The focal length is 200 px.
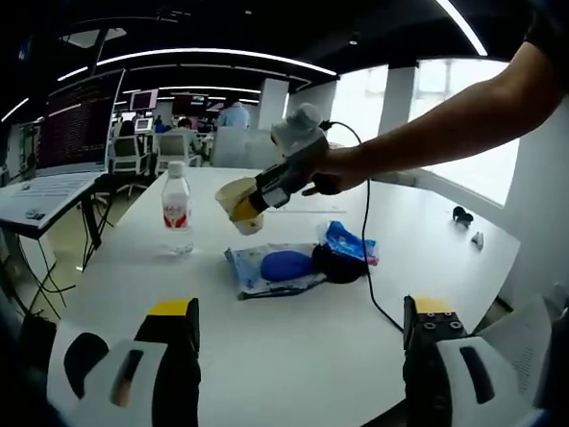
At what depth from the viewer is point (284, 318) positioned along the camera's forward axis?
0.878 ft

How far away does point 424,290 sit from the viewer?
0.339m

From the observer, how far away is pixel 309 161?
276 mm

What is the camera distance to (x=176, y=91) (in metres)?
4.746

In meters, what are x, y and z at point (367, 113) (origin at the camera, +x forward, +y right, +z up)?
(3.326, 1.562, 1.906)

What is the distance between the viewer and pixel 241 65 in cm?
407.3

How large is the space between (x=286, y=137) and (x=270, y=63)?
17.651ft

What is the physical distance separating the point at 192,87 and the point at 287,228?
6.266m

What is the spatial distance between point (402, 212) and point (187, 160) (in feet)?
7.335

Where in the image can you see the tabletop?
(285, 332)

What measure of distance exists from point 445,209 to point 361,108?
3.167 metres

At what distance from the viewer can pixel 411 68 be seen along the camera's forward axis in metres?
2.111

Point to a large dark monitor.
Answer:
(80,126)

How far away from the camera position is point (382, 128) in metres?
2.953

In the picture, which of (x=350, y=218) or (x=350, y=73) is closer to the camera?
(x=350, y=218)

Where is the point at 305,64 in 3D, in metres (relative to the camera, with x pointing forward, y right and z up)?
(3.441, 0.388, 3.119)

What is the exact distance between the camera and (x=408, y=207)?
3.040ft

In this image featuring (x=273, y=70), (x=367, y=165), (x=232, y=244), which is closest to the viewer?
(x=367, y=165)

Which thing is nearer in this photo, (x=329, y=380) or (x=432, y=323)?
(x=432, y=323)
